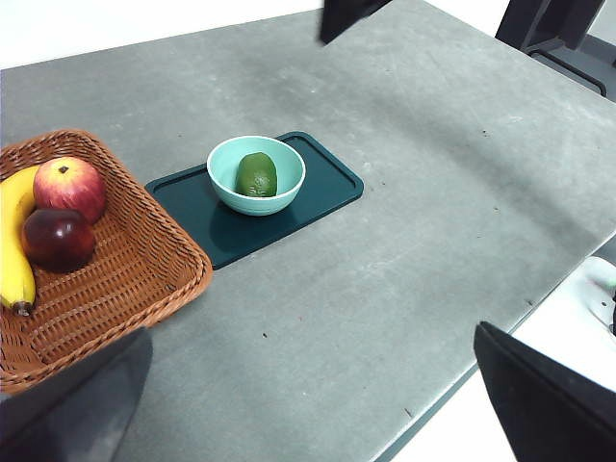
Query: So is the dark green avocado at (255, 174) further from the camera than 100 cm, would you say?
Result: no
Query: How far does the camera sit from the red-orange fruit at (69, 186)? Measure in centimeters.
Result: about 45 cm
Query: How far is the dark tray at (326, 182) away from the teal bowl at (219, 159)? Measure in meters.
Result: about 0.15 m
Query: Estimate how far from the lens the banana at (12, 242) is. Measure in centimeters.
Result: about 43 cm
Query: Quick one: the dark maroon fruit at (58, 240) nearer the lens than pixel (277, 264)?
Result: yes
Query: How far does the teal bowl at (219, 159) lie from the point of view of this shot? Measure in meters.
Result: about 0.55 m
